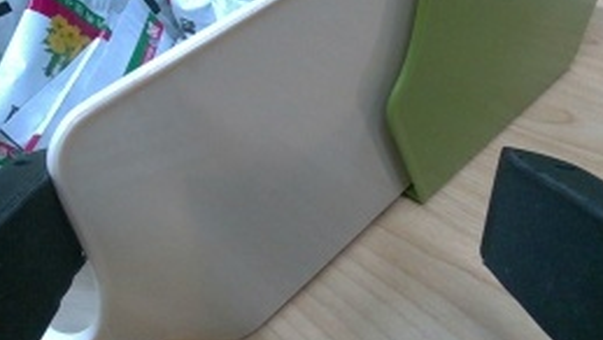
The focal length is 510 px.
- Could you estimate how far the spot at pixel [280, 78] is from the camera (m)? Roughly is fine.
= 0.10
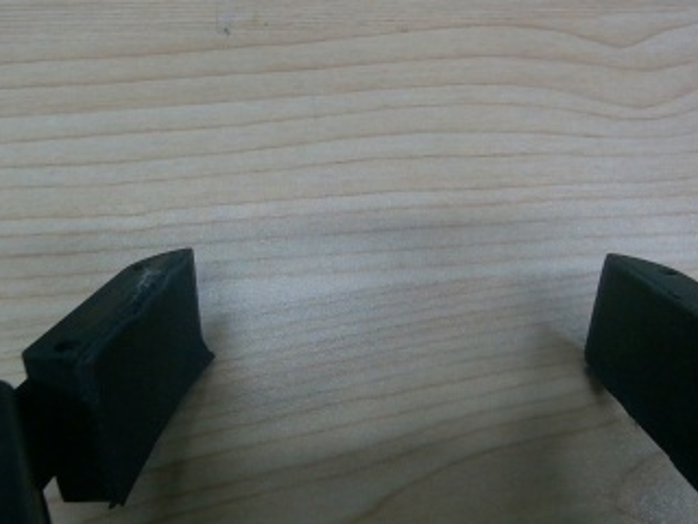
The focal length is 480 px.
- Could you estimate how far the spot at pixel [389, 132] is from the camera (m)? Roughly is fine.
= 0.13
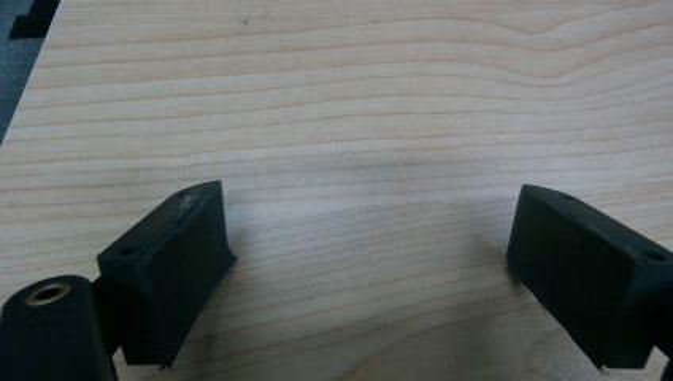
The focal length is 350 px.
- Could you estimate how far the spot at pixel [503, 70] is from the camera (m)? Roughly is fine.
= 0.13
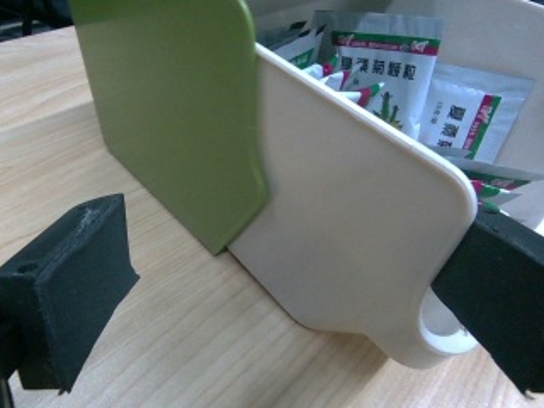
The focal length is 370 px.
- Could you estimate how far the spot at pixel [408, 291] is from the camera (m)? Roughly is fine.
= 0.10
